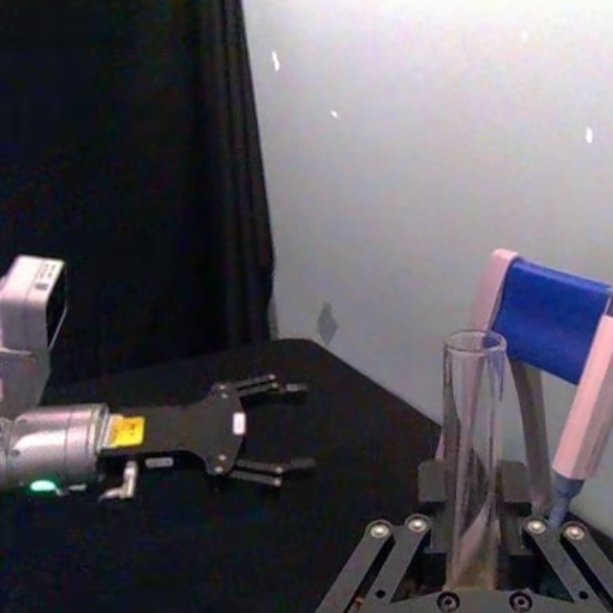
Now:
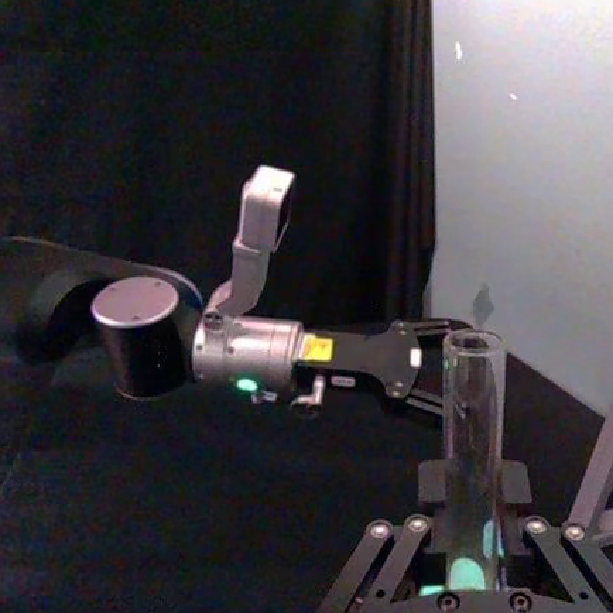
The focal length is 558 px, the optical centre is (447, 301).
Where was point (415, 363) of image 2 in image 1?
[239, 430]
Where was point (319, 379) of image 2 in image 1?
[131, 465]
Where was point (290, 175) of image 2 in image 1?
[58, 264]
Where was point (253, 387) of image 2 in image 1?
[51, 486]
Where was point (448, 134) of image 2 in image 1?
[275, 148]
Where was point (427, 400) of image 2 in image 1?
[254, 470]
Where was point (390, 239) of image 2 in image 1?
[224, 259]
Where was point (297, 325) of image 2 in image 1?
[99, 408]
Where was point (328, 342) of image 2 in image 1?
[138, 421]
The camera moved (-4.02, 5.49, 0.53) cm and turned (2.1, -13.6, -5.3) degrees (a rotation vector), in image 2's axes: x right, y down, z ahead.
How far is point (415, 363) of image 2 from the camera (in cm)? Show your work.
Match in image 1: (239, 430)
Lens distortion: small
Corrected for the turn = (239, 430) rotated by (-2.1, 13.6, 5.3) degrees = (368, 431)
Parallax in y = 431 − 363 = 68 px
Pixels from centre = 431 − 301 = 130 px
Depth = (focal length × move down − pixels from centre × move ahead) / parallax = (558 × 5.49 − 130 × 0.53) / 68 = (3063.42 − 68.9) / 68 = 2994.52 / 68 = 44.0 cm
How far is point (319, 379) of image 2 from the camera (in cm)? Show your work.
Match in image 1: (131, 465)
Lens distortion: small
Corrected for the turn = (131, 465) rotated by (-2.1, 13.6, 5.3) degrees = (273, 449)
Parallax in y = 449 − 379 = 70 px
Pixels from centre = 449 − 301 = 148 px
Depth = (focal length × move down − pixels from centre × move ahead) / parallax = (558 × 5.49 − 148 × 0.53) / 70 = (3063.42 − 78.44) / 70 = 2984.98 / 70 = 42.6 cm
